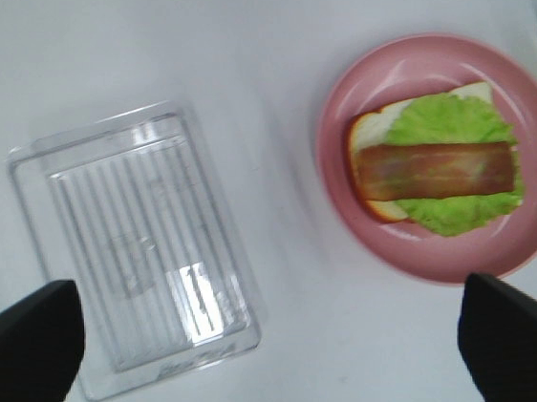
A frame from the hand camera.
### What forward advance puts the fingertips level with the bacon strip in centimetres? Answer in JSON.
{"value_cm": 25.7}

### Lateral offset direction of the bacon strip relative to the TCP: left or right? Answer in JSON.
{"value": "right"}

